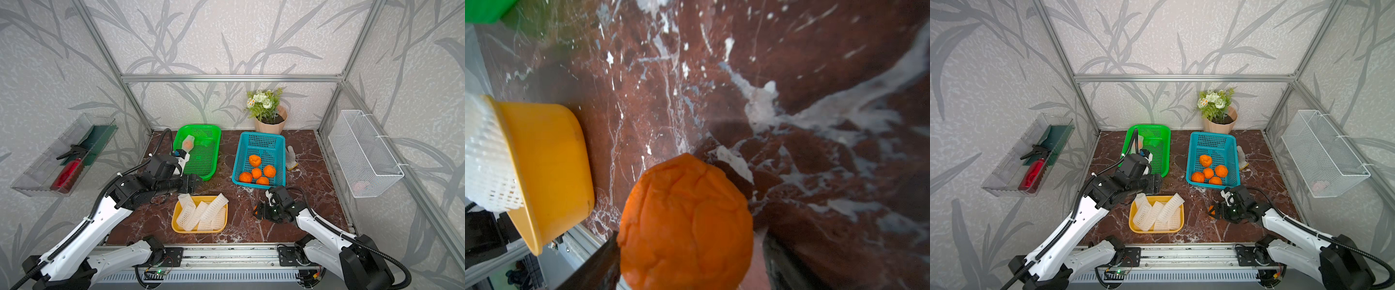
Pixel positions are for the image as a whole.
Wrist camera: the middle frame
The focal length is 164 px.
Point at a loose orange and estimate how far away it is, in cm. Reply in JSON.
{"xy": [686, 220], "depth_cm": 7.2}
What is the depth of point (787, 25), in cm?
7.1
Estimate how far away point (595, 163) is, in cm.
19.8
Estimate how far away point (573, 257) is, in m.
0.326
